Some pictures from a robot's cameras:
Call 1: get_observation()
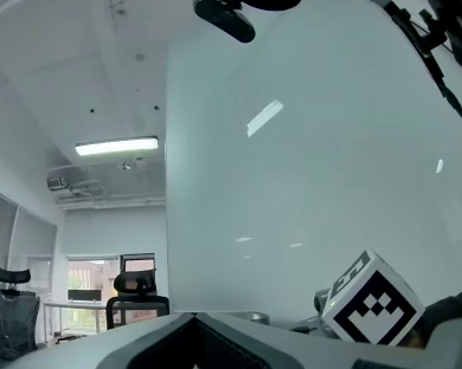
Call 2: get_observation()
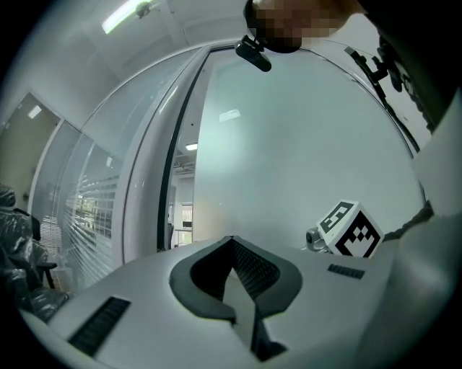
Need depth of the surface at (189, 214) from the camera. 4.40 meters.
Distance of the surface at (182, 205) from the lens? 4.53 meters.
